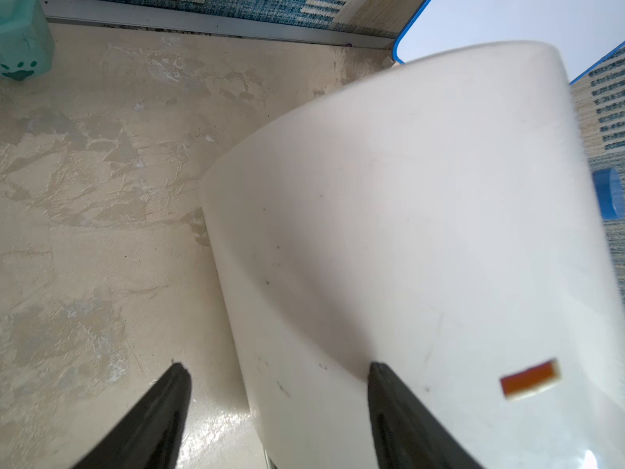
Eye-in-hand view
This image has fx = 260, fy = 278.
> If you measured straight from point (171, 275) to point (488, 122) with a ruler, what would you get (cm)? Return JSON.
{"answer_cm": 25.6}
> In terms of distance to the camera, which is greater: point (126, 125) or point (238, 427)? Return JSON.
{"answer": "point (238, 427)"}
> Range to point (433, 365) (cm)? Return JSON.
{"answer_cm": 9.4}
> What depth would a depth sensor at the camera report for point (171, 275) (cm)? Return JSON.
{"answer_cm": 24.2}
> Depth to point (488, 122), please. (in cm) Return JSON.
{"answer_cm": 9.1}
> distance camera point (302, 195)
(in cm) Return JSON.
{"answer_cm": 9.5}
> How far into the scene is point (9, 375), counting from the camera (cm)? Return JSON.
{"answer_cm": 17.1}
